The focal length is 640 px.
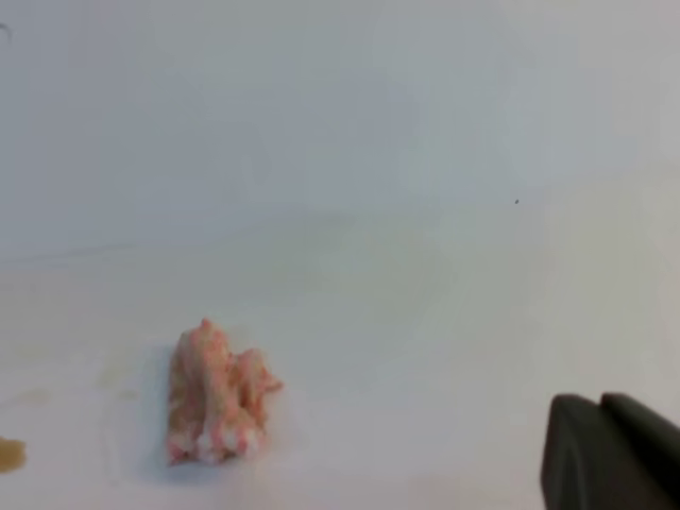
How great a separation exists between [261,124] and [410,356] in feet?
0.91

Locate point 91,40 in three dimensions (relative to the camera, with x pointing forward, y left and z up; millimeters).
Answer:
(535, 194, 191)

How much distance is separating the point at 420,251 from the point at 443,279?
0.169 feet

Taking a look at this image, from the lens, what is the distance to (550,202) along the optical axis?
0.62 meters

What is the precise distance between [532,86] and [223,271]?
1.109 ft

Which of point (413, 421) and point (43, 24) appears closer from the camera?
point (413, 421)

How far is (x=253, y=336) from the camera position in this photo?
0.45m

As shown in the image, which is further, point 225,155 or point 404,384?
point 225,155

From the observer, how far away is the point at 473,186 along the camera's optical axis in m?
0.64

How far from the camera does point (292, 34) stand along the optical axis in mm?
557

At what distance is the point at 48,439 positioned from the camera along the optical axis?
1.203ft

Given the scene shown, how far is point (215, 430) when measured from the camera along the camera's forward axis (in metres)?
0.35

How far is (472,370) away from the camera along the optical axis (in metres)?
0.40

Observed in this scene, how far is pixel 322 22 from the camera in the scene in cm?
55.7

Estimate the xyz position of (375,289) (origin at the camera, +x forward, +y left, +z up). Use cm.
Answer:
(49.5, -3.6, -1.2)

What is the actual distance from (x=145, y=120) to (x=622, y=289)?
41.3cm

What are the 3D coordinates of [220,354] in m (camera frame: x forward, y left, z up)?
(0.406, 0.068, -0.051)

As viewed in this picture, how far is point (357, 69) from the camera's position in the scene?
0.58 metres

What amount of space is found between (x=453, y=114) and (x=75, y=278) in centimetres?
36.7

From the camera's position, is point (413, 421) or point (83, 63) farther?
point (83, 63)

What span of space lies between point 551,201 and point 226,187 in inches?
12.24
